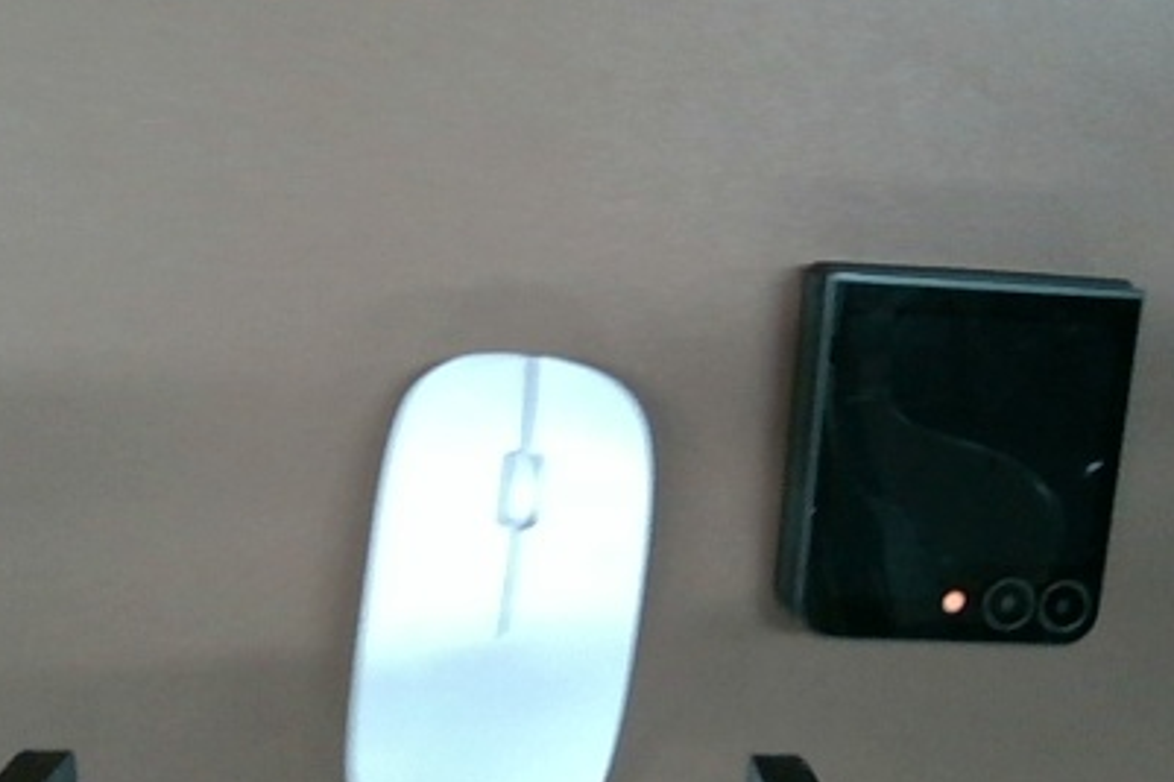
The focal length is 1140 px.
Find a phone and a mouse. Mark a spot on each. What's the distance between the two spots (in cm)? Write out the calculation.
Phone: at (964, 446), depth ≈ 24.7 cm
Mouse: at (502, 596), depth ≈ 23.4 cm
Difference in the image plane ≈ 10.6 cm
Depth difference = 24.7 - 23.4 = 1.3 cm
Total distance = √(difference in the image plane² + depth difference²) = √(10.6² + 1.3²) = 10.7 cm
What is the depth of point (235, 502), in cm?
25.1
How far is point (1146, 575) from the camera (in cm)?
26.8
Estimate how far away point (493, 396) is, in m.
0.235
